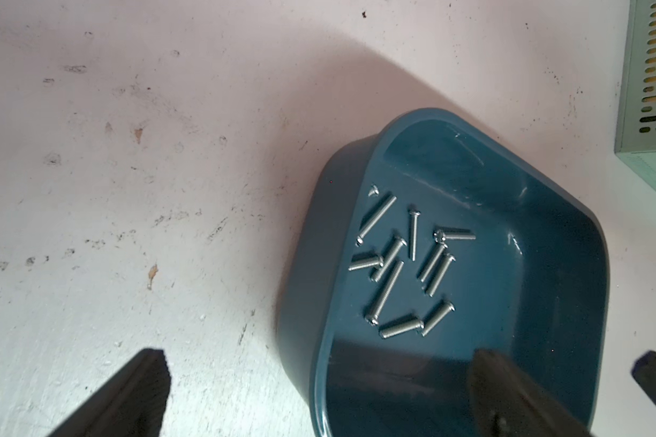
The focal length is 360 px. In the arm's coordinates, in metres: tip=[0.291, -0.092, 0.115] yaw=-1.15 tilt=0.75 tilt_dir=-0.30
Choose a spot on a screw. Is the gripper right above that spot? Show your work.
Screw: at (395, 274)
Going straight down, the gripper lands at: (209, 286)
Offset right in the image: about 0.123 m
Offset up in the image: about -0.007 m (measured in the arm's xy plane; from this camera angle, the point appears above the landing spot)
Image right, in the arm's axes = (cos(yaw), sin(yaw)) = (cos(-1.15), sin(-1.15)) = (0.408, -0.913)
Image up, in the arm's axes = (-sin(yaw), cos(yaw)) = (0.913, 0.408)
Move = offset right * image right + offset up * image up = 0.123 * (0.408, -0.913) + (-0.007) * (0.913, 0.408) = (0.044, -0.115) m
Goal = tip + move = (0.291, -0.092) + (0.044, -0.115) = (0.335, -0.207) m
Distance to move = sqrt(0.044^2 + (-0.115)^2) = 0.123 m
Lined up (within 0.02 m)? 0.123 >= 0.02, so no
